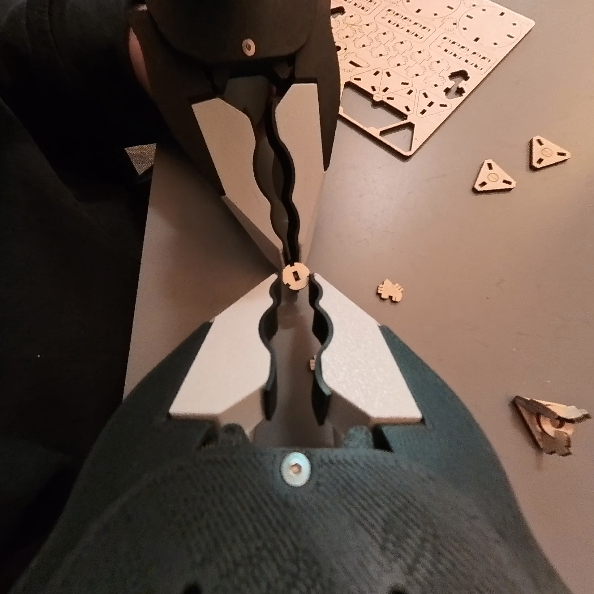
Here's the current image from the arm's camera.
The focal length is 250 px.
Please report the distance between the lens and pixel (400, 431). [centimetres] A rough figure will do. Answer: 6 cm.
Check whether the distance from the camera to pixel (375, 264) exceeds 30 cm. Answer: No.
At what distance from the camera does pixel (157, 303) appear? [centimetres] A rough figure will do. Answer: 18 cm.
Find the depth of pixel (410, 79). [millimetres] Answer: 214 mm.
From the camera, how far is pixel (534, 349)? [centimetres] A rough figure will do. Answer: 16 cm.
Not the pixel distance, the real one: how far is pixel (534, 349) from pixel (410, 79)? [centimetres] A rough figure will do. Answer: 23 cm.
